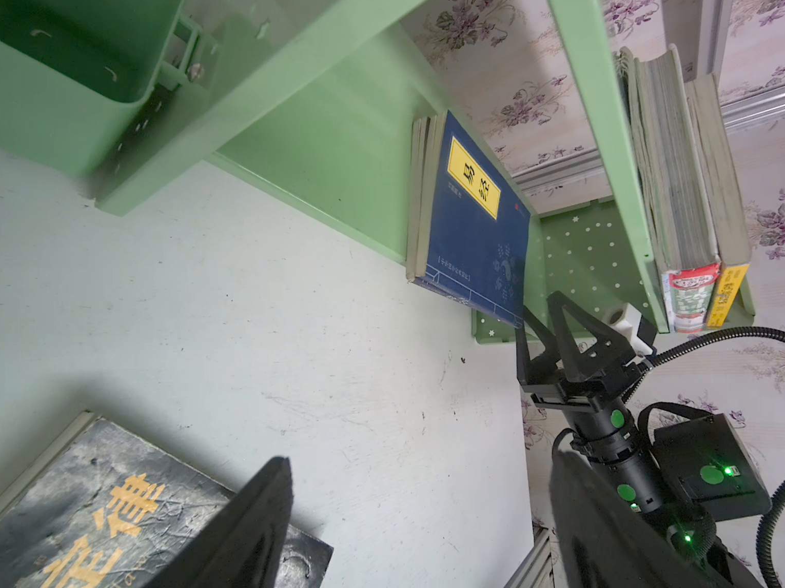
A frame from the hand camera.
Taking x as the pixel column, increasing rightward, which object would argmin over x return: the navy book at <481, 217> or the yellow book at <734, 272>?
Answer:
the navy book
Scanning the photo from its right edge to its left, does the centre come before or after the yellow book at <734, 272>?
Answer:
after
